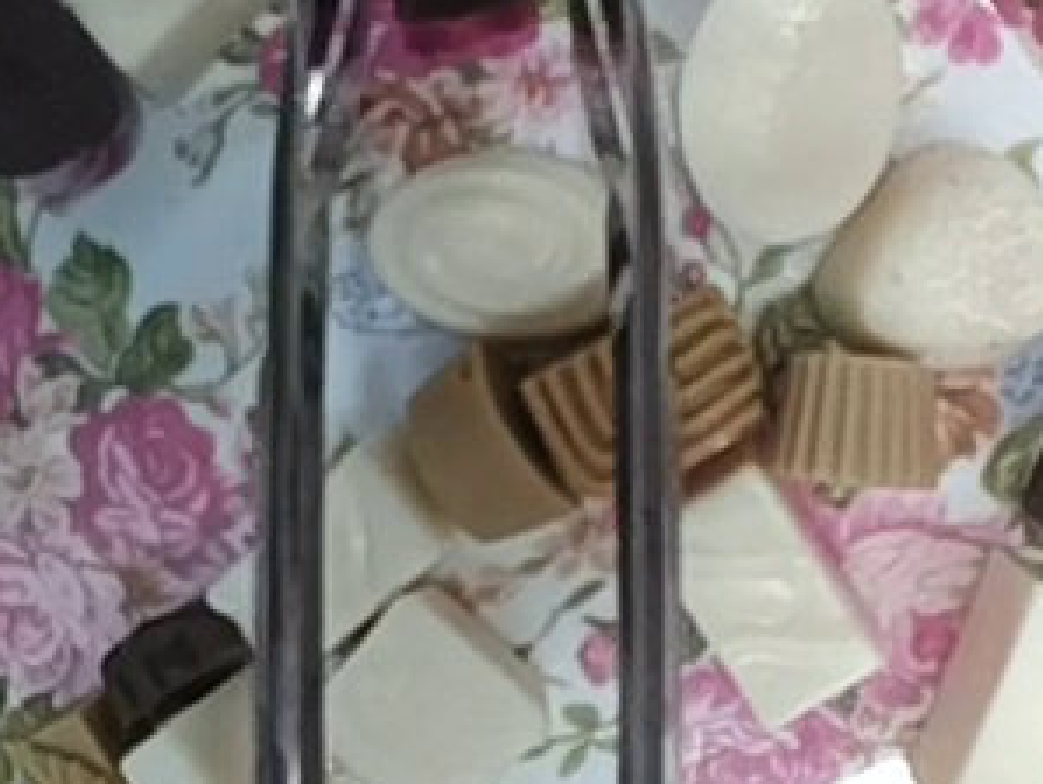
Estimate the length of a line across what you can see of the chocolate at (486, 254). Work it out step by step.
Actual size: about 2.5 cm
Edge pixels: (486, 148), (486, 337)
Apparent size = 337 - 148 = 189 px
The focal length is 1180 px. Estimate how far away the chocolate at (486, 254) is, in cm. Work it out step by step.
Distance from the camera = focal length * actual size / apparent size = 1180 * 2.5 / 189 = 15.6 cm
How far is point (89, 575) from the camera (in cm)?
18.9
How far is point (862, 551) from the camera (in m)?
0.161
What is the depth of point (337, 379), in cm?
17.2
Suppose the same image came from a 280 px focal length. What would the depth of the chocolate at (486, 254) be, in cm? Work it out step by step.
Distance from the camera = focal length * actual size / apparent size = 280 * 2.5 / 189 = 3.7 cm
